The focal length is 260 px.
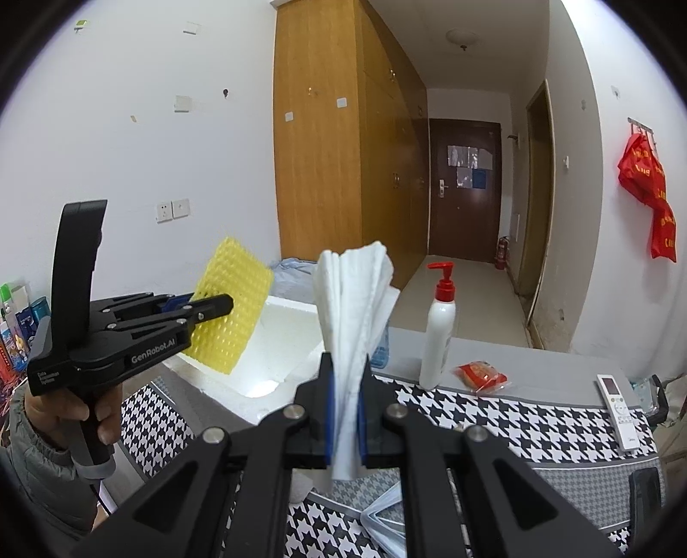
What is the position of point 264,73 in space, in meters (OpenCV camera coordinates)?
(-0.499, -1.382, 1.175)

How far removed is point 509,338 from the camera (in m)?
1.72

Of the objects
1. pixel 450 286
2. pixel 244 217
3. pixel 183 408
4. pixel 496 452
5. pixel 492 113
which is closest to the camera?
pixel 496 452

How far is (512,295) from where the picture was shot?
7.897 ft

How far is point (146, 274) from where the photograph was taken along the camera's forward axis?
0.91 meters

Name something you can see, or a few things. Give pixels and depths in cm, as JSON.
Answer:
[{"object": "pump bottle", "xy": [438, 339], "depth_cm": 34.7}, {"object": "red packet", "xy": [481, 374], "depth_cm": 37.3}, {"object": "houndstooth cloth", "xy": [515, 425], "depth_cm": 28.7}]

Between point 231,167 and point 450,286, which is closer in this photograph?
point 450,286

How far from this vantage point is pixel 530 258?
217.7 cm

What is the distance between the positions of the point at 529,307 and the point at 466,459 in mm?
2630

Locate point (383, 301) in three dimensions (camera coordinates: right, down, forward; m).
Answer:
(0.019, 0.004, 0.126)

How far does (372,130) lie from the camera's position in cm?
135.6

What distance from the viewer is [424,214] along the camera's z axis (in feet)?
10.66

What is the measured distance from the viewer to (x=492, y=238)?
3246 millimetres

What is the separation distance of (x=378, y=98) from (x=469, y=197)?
2383mm

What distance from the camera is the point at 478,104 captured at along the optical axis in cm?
258.8

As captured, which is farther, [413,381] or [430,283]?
[430,283]

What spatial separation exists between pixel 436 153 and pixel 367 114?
2396mm

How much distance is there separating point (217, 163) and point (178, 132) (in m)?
0.30
